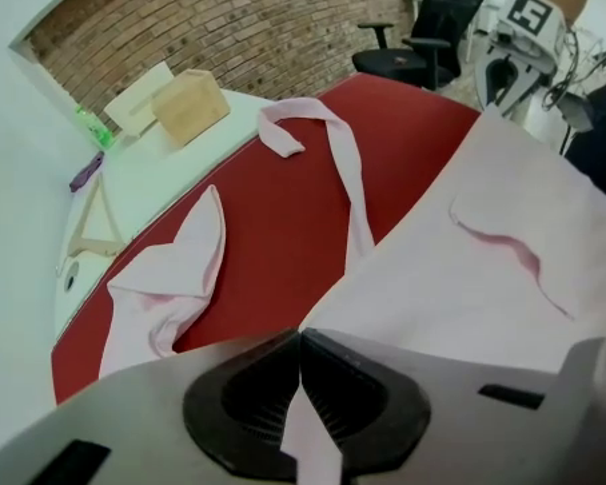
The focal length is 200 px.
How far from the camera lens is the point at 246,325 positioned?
0.499 feet

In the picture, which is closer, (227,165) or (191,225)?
(191,225)

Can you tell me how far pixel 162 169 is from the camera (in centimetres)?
30.1

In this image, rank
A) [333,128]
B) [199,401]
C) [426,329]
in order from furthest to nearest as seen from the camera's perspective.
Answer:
[333,128] → [426,329] → [199,401]

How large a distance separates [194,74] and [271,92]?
3.252 ft

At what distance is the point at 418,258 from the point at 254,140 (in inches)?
9.78

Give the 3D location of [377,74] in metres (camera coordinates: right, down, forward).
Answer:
(0.395, -0.874, 0.827)

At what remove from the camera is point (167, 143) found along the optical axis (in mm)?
344

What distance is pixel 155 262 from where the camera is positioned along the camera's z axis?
0.546 feet

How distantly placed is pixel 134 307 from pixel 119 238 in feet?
0.567

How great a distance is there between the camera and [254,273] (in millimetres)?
171

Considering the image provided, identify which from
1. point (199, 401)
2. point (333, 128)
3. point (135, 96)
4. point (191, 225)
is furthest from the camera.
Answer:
point (135, 96)

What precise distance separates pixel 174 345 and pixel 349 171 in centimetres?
23.2

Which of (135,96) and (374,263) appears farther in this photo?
(135,96)

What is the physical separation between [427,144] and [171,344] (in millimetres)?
307

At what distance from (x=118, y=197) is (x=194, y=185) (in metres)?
0.231

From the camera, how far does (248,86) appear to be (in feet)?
3.197

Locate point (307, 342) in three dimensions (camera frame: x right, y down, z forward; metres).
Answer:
(0.003, 0.051, 0.098)

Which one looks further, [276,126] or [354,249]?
[276,126]

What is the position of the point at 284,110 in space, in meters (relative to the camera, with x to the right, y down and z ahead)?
(-0.025, -0.186, 0.251)

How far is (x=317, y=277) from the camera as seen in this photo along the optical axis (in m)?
0.156

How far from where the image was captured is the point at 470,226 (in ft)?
0.440

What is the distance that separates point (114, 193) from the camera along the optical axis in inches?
12.92
